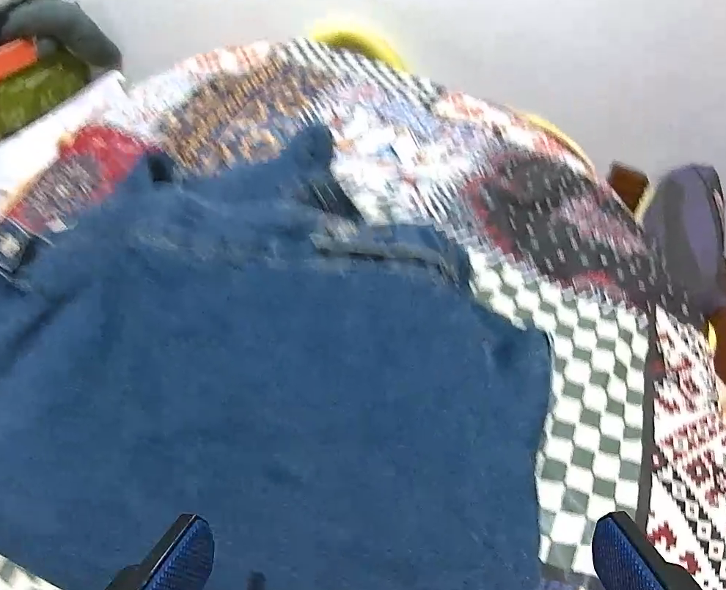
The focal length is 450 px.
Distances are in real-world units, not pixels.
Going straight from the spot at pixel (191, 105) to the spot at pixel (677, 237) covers 1266 millimetres.
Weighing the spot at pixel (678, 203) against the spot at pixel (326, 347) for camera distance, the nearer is the spot at pixel (326, 347).
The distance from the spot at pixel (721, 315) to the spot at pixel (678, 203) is 444 millimetres.
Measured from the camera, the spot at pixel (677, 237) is 1091 millimetres away.
